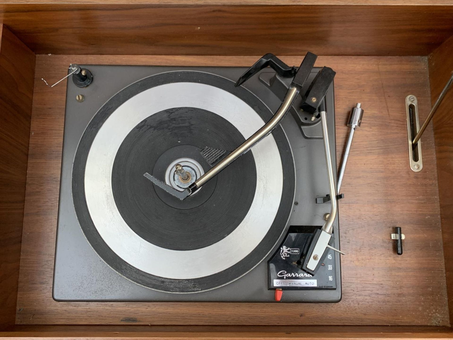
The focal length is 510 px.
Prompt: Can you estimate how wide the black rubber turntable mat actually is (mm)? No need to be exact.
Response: 281 mm

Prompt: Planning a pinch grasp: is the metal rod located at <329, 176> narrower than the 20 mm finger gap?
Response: Yes

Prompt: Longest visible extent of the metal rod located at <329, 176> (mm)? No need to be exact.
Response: 147 mm

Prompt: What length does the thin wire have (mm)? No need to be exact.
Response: 44 mm

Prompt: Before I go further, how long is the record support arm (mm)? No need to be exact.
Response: 235 mm

